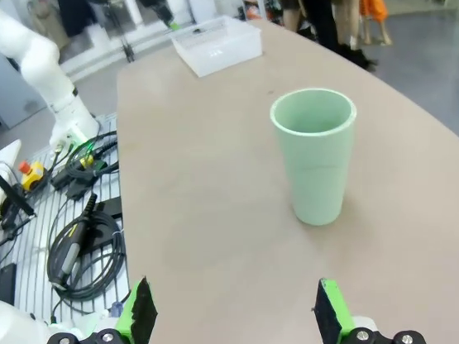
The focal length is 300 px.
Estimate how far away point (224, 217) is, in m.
0.429
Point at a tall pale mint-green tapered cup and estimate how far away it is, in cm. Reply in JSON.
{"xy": [317, 160], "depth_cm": 28.9}
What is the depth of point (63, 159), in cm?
85.8
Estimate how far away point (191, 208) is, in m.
0.454
